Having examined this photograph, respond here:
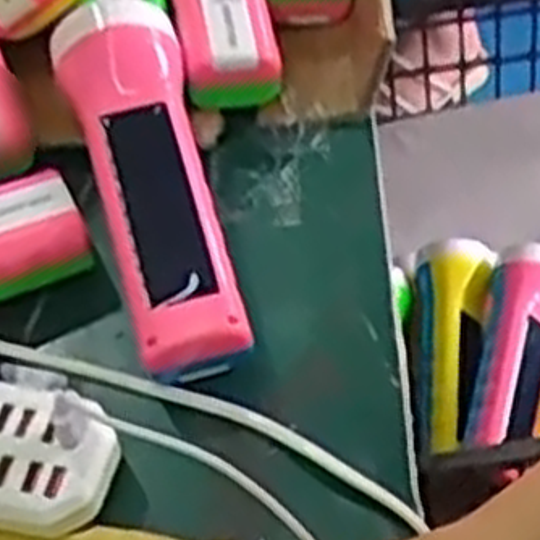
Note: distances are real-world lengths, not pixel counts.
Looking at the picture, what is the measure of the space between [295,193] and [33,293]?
120 mm

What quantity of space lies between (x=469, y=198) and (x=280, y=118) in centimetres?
46.0

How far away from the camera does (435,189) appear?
99.9 centimetres

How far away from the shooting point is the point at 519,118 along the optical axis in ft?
3.320

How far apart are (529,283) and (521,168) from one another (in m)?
0.218

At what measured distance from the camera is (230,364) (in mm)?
491

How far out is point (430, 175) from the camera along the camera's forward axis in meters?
1.003

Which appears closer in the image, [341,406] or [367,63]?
[341,406]

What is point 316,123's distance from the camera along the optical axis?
56.9 centimetres

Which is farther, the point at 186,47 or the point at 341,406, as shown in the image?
the point at 186,47

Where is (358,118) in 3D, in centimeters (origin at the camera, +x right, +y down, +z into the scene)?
(4.0, -6.8, 56.6)

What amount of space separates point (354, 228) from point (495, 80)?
1.624ft

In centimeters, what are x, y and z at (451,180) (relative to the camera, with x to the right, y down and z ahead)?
(14.6, -7.2, 100.4)

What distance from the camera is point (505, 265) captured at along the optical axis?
32.69 inches

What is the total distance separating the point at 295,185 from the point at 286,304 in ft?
0.221

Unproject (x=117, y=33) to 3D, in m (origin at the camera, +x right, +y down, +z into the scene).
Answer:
(-0.063, -0.098, 0.536)

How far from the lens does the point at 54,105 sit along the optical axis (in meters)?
0.584

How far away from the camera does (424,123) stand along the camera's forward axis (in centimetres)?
100.7

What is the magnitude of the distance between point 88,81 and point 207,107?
6.0 cm

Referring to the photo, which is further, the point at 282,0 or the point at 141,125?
the point at 282,0

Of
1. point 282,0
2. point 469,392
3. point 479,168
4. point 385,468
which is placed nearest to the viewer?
point 385,468

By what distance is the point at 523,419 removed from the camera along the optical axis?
30.07 inches

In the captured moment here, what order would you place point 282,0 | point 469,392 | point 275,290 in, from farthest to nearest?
1. point 469,392
2. point 282,0
3. point 275,290
